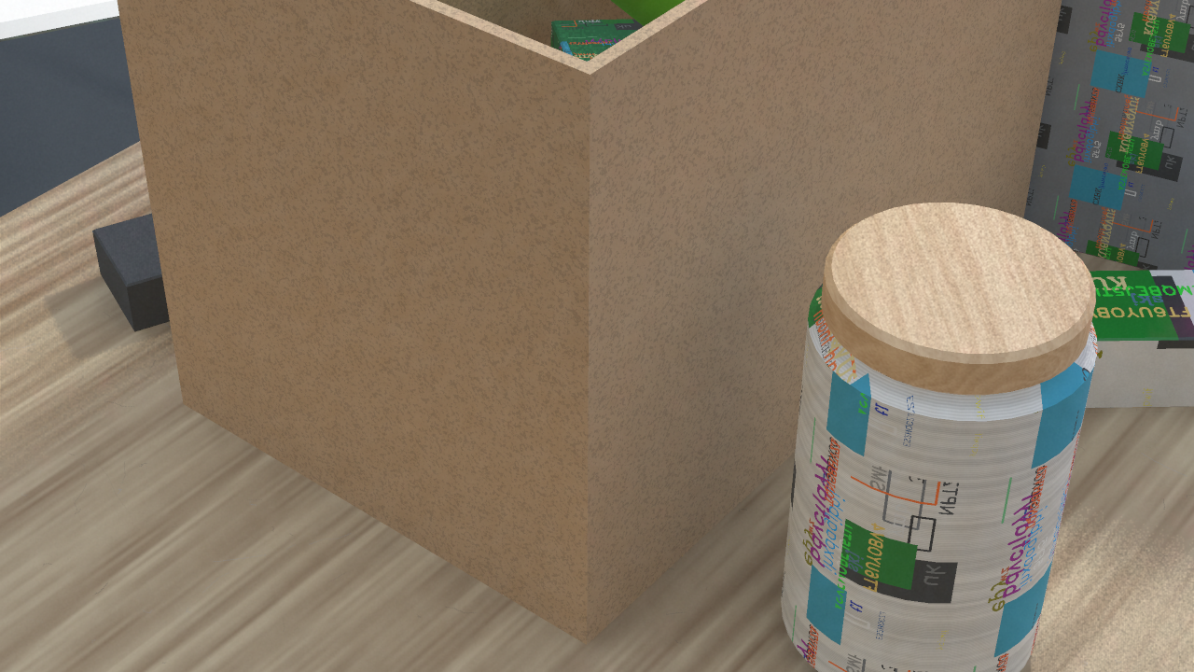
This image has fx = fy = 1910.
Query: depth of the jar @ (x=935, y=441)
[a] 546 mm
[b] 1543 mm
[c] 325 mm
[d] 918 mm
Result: a
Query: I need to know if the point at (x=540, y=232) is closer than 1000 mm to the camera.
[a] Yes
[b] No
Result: a
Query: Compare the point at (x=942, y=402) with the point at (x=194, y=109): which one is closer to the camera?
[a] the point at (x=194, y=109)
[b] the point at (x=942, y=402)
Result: b
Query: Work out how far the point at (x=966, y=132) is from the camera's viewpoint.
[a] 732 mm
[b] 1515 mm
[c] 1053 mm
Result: a
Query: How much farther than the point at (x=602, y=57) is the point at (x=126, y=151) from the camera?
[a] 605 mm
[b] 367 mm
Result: b
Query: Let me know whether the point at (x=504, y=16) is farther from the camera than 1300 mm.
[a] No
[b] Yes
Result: a
